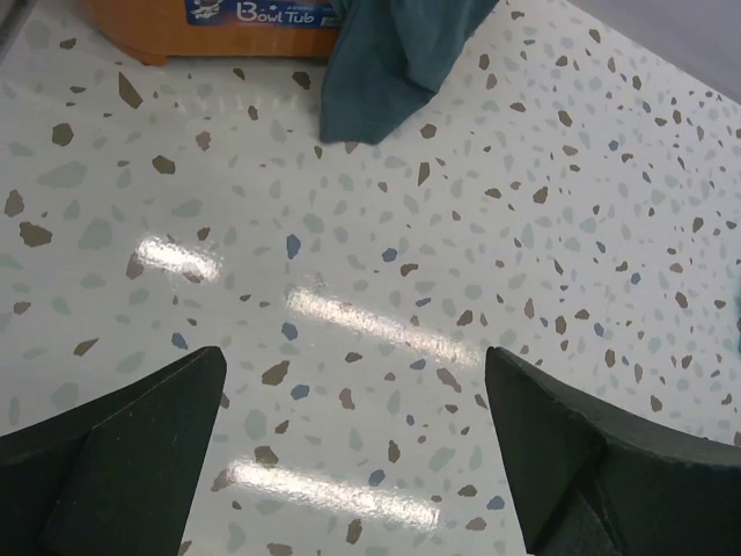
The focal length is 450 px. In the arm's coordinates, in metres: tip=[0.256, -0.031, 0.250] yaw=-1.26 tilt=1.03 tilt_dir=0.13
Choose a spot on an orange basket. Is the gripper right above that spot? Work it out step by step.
Orange basket: pixel (158, 29)
Where the gripper would land: (283, 355)
Error right in the image ≈ -0.103 m
Error up in the image ≈ 0.234 m
Image right, in the arm's axes = (cos(yaw), sin(yaw)) = (cos(-1.26), sin(-1.26)) = (0.306, -0.952)
Image up, in the arm's axes = (-sin(yaw), cos(yaw)) = (0.952, 0.306)
Move = error right × image right + error up × image up = -0.103 × (0.306, -0.952) + 0.234 × (0.952, 0.306) = (0.191, 0.170) m
Goal = tip + move = (0.256, -0.031) + (0.191, 0.170) = (0.447, 0.139) m
Length of the move = √(0.191² + 0.170²) = 0.256 m
Lined up (within 0.02 m)? 0.256 ≥ 0.02, so no
